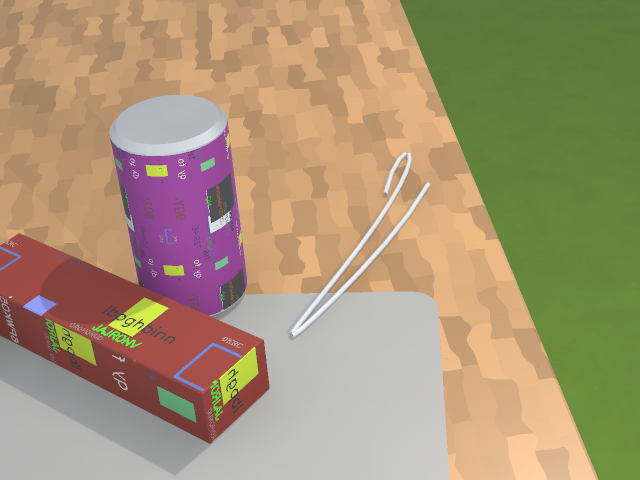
Input: Tell me if the can seen at column 181, row 200 is beyond 1000 mm from the camera. Reply YES or NO.
Output: NO
Input: How much more depth does the surface at column 355, row 123 have than the surface at column 225, row 400? Report lengths in mm.
Output: About 278 mm
Input: What's the z-distance of the box seen at column 129, row 339 from the camera? Report lengths in mm.
Output: About 577 mm
Input: What depth does the camera see the surface at column 469, row 453 at? Report lengths in mm.
Output: About 544 mm
Input: In terms of distance to the camera, which is greater: the surface at column 248, row 275 or the surface at column 186, row 364?
Output: The surface at column 248, row 275
